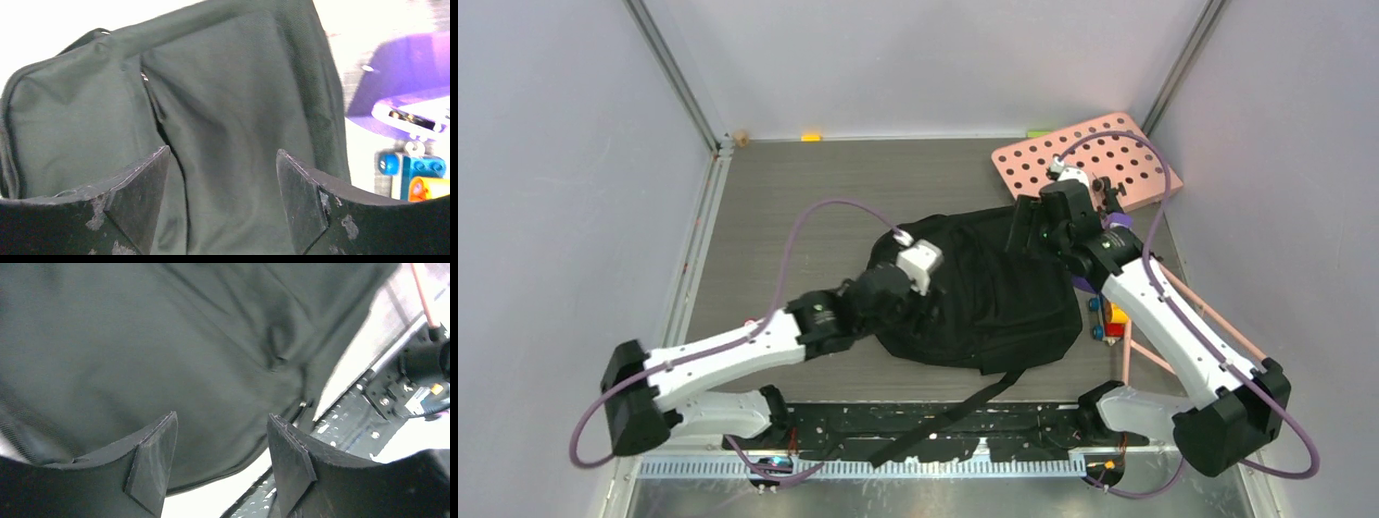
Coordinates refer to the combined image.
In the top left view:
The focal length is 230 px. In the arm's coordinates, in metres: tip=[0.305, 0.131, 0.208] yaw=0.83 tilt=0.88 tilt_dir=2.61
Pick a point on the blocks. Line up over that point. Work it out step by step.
Blocks: at (419, 173)
Where the gripper would land: (242, 143)
Offset right in the image ≈ 0.187 m
Offset up in the image ≈ -0.034 m
Image right, in the arm's axes = (cos(yaw), sin(yaw)) = (cos(0.83), sin(0.83)) = (0.675, 0.738)
Image up, in the arm's axes = (-sin(yaw), cos(yaw)) = (-0.738, 0.675)
Move = offset right × image right + offset up × image up = 0.187 × (0.675, 0.738) + (-0.034) × (-0.738, 0.675) = (0.151, 0.115) m
Goal = tip + move = (0.305, 0.131) + (0.151, 0.115) = (0.456, 0.246) m
Length of the move = √(0.151² + 0.115²) = 0.190 m
Lined up before moving (within 0.02 m)? 0.190 ≥ 0.02, so no
